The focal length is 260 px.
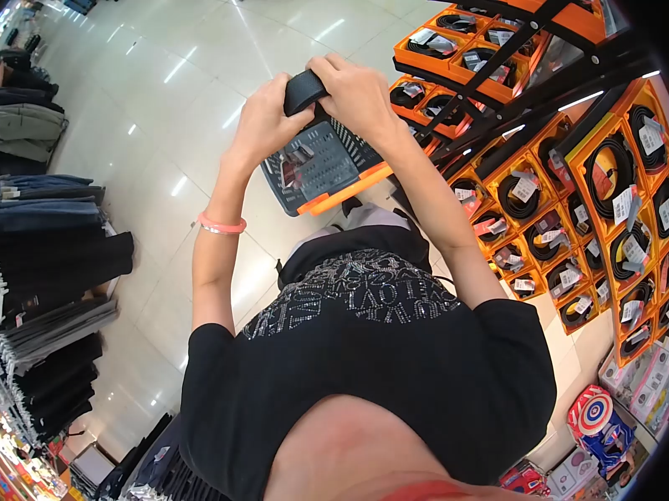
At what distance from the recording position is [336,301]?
261mm

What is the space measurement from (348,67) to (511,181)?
1.576 ft

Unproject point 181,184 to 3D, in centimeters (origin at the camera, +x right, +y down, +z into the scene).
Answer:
(-89.9, -39.8, 129.6)

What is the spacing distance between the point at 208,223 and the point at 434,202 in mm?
296

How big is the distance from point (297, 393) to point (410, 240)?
0.369 meters

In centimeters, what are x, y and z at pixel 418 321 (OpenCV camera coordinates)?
(7.7, 6.3, 21.8)

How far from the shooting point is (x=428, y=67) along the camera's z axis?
432 mm

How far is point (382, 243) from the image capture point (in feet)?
1.471

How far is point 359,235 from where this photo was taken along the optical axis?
46.9 centimetres

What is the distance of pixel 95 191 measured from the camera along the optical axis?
1.123 metres

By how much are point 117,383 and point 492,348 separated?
276.4 centimetres

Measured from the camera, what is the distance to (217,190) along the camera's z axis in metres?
0.296

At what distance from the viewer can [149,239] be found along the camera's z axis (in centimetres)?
132.6

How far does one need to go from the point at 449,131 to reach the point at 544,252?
16.34 inches

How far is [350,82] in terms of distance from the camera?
22.9cm

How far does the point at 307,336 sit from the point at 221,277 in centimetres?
18.9

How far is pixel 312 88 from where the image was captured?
25.0cm

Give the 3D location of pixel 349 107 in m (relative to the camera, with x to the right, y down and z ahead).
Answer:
(0.019, -0.156, 0.251)
